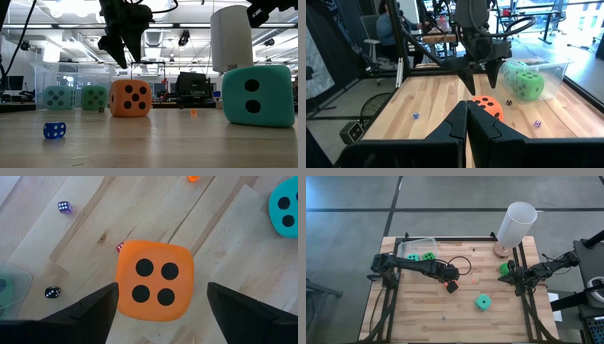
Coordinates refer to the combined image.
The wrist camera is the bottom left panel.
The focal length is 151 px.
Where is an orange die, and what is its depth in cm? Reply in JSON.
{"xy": [155, 281], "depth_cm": 14.6}
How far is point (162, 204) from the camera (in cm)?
22.6
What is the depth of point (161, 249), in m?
0.148
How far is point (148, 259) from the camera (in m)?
0.146
